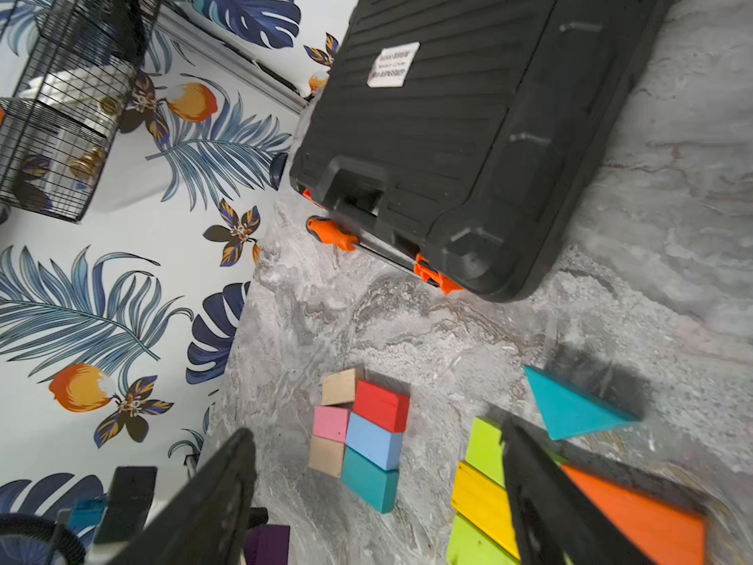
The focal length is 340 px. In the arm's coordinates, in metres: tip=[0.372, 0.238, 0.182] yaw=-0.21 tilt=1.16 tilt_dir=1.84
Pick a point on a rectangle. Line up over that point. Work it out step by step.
Rectangle: at (377, 443)
Where the gripper would land: (596, 450)
Error right in the image ≈ -0.177 m
Error up in the image ≈ 0.003 m
Image right, in the arm's axes = (cos(yaw), sin(yaw)) = (cos(-0.21), sin(-0.21)) = (0.978, -0.208)
Image up, in the arm's axes = (-sin(yaw), cos(yaw)) = (0.208, 0.978)
Move = error right × image right + error up × image up = -0.177 × (0.978, -0.208) + 0.003 × (0.208, 0.978) = (-0.172, 0.040) m
Target = tip + move = (0.372, 0.238) + (-0.172, 0.040) = (0.200, 0.278) m
Distance to move = √((-0.172)² + 0.040²) = 0.177 m
Already lined up (within 0.02 m)? 0.177 ≥ 0.02, so no
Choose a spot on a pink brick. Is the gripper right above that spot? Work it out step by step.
Pink brick: at (329, 417)
Where the gripper would land: (596, 450)
Error right in the image ≈ -0.252 m
Error up in the image ≈ 0.026 m
Image right, in the arm's axes = (cos(yaw), sin(yaw)) = (cos(-0.21), sin(-0.21)) = (0.978, -0.208)
Image up, in the arm's axes = (-sin(yaw), cos(yaw)) = (0.208, 0.978)
Move = error right × image right + error up × image up = -0.252 × (0.978, -0.208) + 0.026 × (0.208, 0.978) = (-0.241, 0.078) m
Target = tip + move = (0.372, 0.238) + (-0.241, 0.078) = (0.131, 0.316) m
Distance to move = √((-0.241)² + 0.078²) = 0.253 m
Lined up (within 0.02 m)? 0.253 ≥ 0.02, so no
